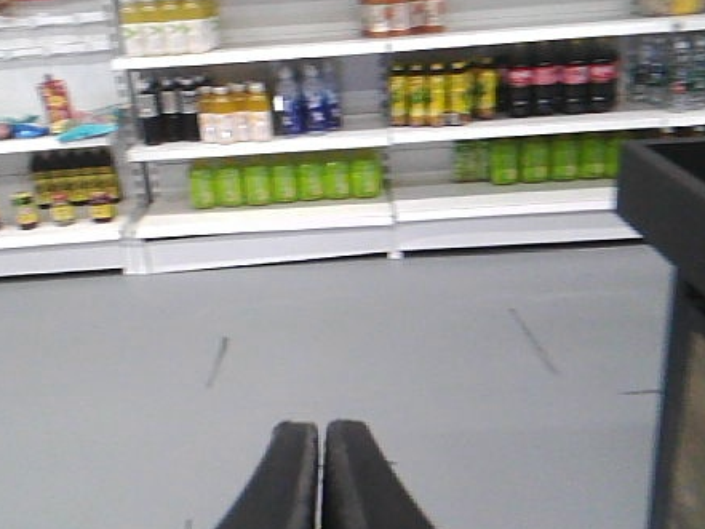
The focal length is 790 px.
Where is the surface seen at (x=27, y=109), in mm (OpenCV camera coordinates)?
(-1198, -572, 2898)

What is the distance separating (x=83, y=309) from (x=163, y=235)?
0.376m

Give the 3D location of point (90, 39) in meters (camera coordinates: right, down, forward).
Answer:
(-0.930, -0.799, 2.799)

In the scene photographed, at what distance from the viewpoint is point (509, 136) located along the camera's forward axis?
8.903 feet

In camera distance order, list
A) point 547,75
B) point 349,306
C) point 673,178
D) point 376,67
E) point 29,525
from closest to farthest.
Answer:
point 673,178, point 29,525, point 349,306, point 547,75, point 376,67

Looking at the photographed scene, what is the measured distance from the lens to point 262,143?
2657 mm

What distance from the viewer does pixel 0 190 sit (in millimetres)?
2961

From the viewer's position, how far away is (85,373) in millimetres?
2085

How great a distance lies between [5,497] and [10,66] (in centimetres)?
178.7

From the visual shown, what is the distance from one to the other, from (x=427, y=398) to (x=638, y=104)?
5.080 feet

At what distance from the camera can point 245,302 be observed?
8.049 ft

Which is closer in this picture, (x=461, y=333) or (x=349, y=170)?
(x=461, y=333)

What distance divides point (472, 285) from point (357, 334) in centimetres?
47.6

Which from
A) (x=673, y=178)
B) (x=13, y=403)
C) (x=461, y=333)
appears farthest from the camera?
(x=461, y=333)

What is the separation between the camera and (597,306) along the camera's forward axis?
2332mm

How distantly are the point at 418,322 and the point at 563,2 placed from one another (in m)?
1.341

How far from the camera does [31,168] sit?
284.7cm

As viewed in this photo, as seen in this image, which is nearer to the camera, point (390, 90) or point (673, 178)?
point (673, 178)

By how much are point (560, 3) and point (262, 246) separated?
1.351m

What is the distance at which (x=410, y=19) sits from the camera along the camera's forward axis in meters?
2.651

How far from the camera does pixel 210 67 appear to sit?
2.790 meters

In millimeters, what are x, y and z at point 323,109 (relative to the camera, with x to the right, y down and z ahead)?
(-100, -528, 2705)

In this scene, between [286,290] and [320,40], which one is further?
[320,40]
